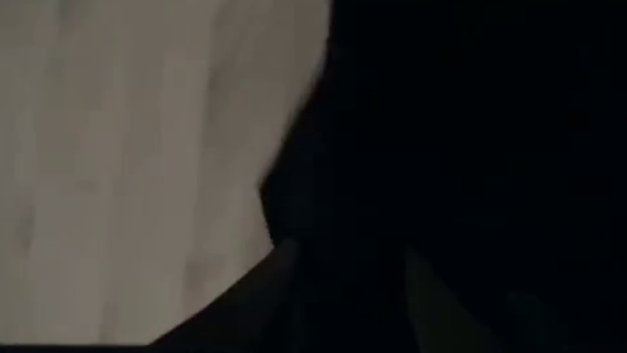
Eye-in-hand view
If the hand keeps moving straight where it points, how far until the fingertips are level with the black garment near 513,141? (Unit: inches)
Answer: Approximately 5in.
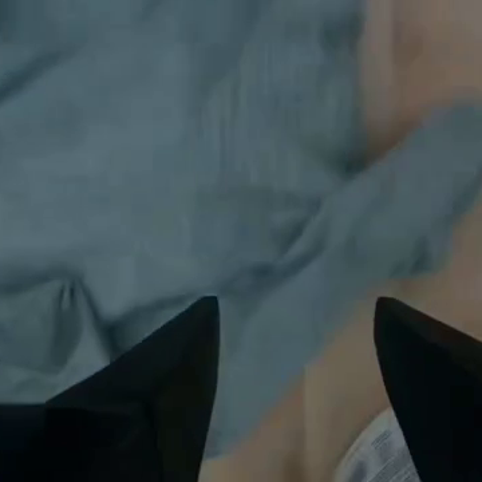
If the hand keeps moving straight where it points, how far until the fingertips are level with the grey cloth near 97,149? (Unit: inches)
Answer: Approximately 5in.
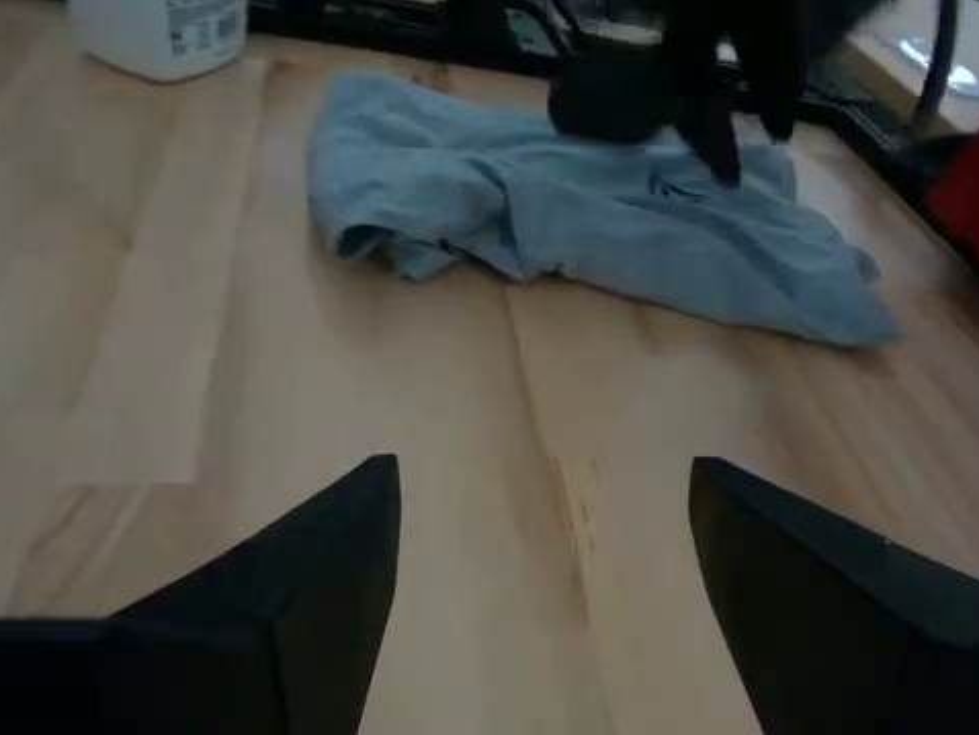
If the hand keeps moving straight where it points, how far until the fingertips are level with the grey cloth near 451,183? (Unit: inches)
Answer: Approximately 9in.
